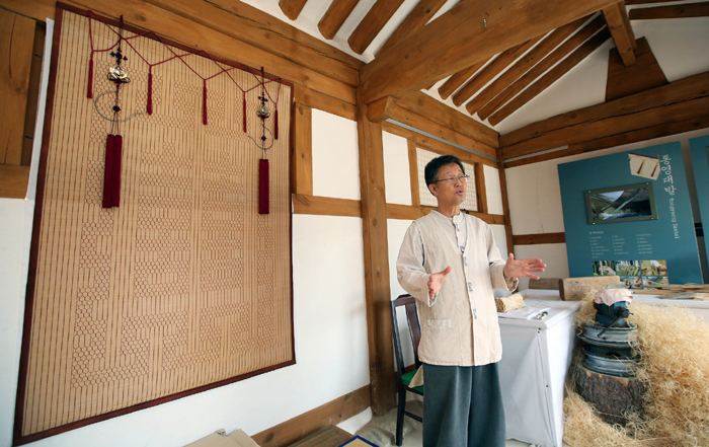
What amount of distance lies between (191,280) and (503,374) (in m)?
1.98

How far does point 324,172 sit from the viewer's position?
242 centimetres

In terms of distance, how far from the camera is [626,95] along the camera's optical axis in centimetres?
377

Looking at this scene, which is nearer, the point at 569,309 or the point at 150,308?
the point at 150,308

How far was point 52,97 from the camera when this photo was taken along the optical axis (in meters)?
1.42

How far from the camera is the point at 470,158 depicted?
4.16 metres

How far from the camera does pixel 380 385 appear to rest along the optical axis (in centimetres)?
245

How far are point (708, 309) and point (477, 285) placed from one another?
2.02 metres

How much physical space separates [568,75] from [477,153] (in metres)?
1.48

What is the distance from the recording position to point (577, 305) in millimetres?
2533

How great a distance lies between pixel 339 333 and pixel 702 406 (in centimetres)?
214

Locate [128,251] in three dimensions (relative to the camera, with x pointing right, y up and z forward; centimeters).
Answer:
(-108, -14, 153)

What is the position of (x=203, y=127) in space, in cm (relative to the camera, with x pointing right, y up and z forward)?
(-86, 55, 183)

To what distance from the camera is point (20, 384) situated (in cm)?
126

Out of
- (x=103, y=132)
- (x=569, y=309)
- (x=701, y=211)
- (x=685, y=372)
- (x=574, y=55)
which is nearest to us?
(x=103, y=132)

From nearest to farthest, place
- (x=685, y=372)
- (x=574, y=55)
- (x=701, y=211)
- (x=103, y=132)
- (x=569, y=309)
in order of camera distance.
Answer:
(x=103, y=132)
(x=685, y=372)
(x=569, y=309)
(x=701, y=211)
(x=574, y=55)

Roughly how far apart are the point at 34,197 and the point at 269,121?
4.07 ft

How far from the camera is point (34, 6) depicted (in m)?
1.44

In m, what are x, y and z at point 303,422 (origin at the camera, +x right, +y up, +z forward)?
(-0.32, -1.24, 2.02)

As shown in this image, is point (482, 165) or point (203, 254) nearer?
point (203, 254)

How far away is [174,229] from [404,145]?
227 centimetres

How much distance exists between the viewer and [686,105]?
3391 millimetres

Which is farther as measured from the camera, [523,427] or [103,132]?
[523,427]
